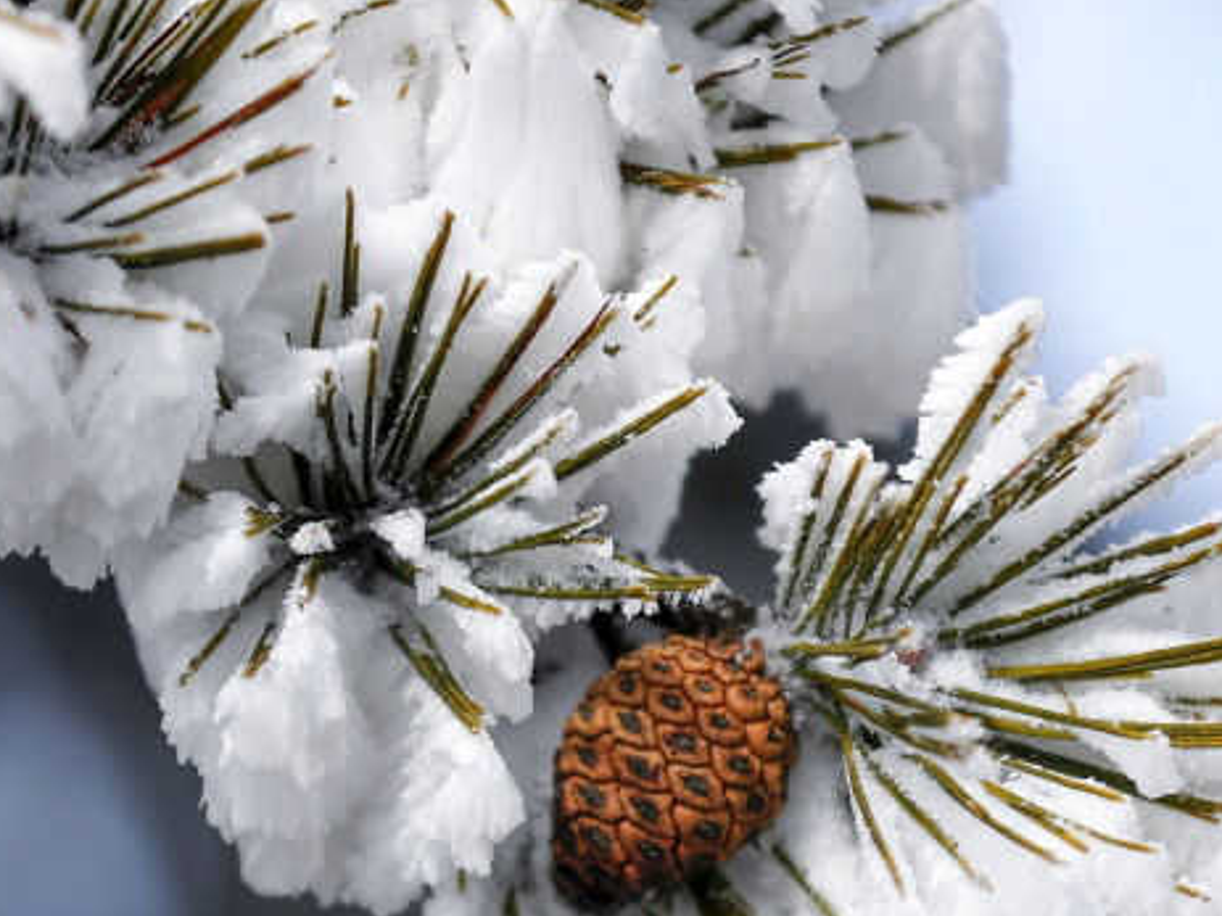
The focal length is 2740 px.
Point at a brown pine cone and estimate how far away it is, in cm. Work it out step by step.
Position in the image: (666, 769)
Edges: (571, 904), (756, 645)
Size in pixels = sqrt((756 - 571)^2 + (904 - 645)^2) = 318 px
Real size: about 4.5 cm
Distance = focal length * real size / size in pixels = 2740 * 4.5 / 318 = 38.8 cm
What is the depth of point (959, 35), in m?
0.475
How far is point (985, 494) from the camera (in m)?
0.387
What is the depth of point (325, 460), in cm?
37.5
